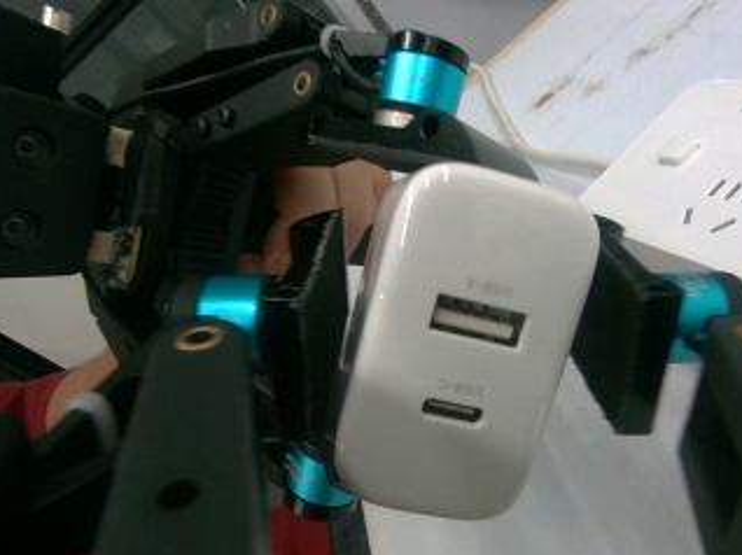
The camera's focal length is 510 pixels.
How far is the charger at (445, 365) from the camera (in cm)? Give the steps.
True size ~ 5.4 cm
Edges: (399, 509), (507, 176)
Size in the image = sqrt((507 - 399)**2 + (509 - 176)**2) = 350 px
Distance = focal length * true size / size in the image = 510 * 5.4 / 350 = 7.9 cm
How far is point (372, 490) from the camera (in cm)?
8.0
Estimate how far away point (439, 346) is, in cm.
7.6
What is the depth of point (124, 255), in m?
0.135
